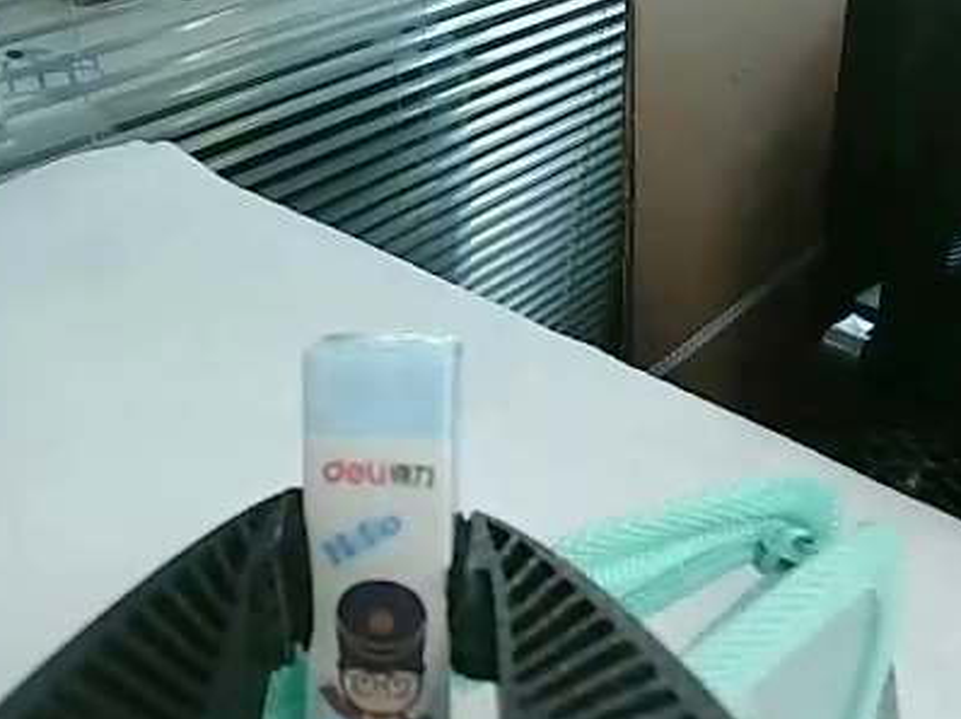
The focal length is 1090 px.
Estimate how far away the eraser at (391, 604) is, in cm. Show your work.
Real size ≈ 1.7 cm
Edges: (312, 604), (447, 604)
Apparent size = 447 - 312 = 135 px
Depth = focal length × real size / apparent size = 1090 × 1.7 / 135 = 13.7 cm
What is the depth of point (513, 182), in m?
1.08
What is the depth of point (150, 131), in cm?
75.7
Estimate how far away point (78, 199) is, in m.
0.64
